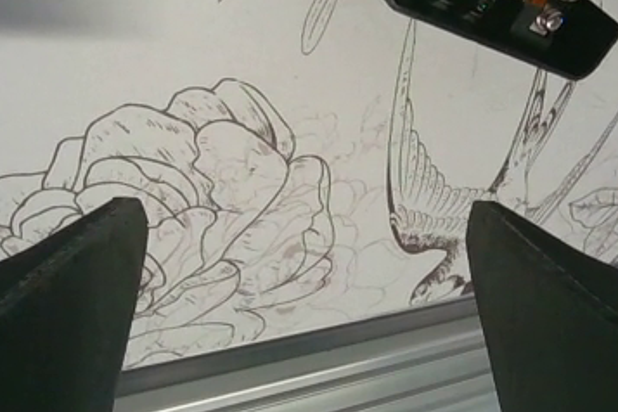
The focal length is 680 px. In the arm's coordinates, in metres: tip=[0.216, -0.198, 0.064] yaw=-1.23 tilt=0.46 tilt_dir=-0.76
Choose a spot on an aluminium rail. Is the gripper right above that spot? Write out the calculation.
Aluminium rail: at (329, 378)
Where the gripper would land: (205, 71)
Error right in the picture: about 0.042 m
Error up in the picture: about -0.188 m
Picture right, in the arm's axes = (cos(yaw), sin(yaw)) = (cos(-1.23), sin(-1.23)) = (0.334, -0.942)
Picture up, in the arm's axes = (-sin(yaw), cos(yaw)) = (0.942, 0.334)
Move = error right * picture right + error up * picture up = 0.042 * (0.334, -0.942) + (-0.188) * (0.942, 0.334) = (-0.163, -0.102) m
Goal = tip + move = (0.216, -0.198) + (-0.163, -0.102) = (0.053, -0.300) m
Distance to move = sqrt((-0.163)^2 + (-0.102)^2) = 0.192 m
Lined up (within 0.02 m)? 0.192 >= 0.02, so no
